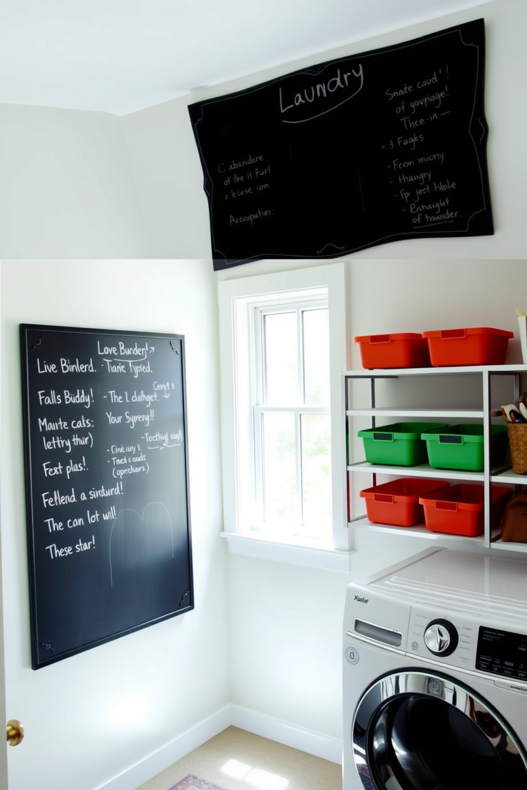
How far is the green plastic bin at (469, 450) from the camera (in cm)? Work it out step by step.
Edge pixels: (421, 437), (507, 438)
True size ≈ 26.9 cm
Size in the image = sqrt((507 - 421)^2 + (438 - 437)^2) = 86 px
Focal length ≈ 620 px
Depth = focal length * true size / size in the image = 620 * 26.9 / 86 = 193.9 cm
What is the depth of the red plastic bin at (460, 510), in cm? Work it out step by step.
Edge pixels: (419, 499), (505, 507)
True size ≈ 27.3 cm
Size in the image = sqrt((505 - 419)^2 + (507 - 499)^2) = 86 px
Depth = focal length * true size / size in the image = 620 * 27.3 / 86 = 196.8 cm
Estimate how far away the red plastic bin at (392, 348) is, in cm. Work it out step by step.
Edge pixels: (359, 352), (428, 349)
True size ≈ 23.4 cm
Size in the image = sqrt((428 - 359)^2 + (352 - 349)^2) = 69 px
Depth = focal length * true size / size in the image = 620 * 23.4 / 69 = 210.3 cm
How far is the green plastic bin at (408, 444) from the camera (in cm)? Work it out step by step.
Edge pixels: (357, 433), (447, 424)
True size ≈ 30.2 cm
Size in the image = sqrt((447 - 357)^2 + (433 - 424)^2) = 90 px
Depth = focal length * true size / size in the image = 620 * 30.2 / 90 = 208.0 cm
